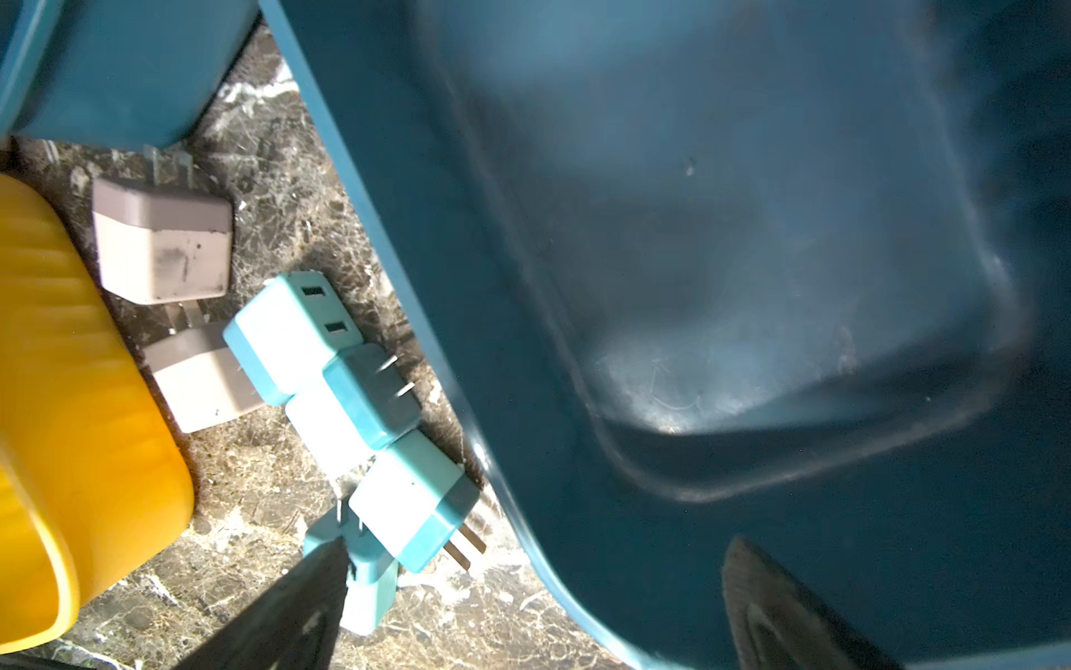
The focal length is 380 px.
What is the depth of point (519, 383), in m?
0.121
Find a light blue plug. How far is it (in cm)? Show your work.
Location: (292, 329)
Edges: (259, 292), (321, 373)
Size in pixels = √((321 − 259)² + (373 − 292)²) = 102 px
Physical size ≈ 4.1 cm
Distance from the camera = focal length × physical size ÷ size in pixels = 380 × 4.1 ÷ 102 = 15.3 cm
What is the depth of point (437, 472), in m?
0.165
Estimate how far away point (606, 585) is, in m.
0.109
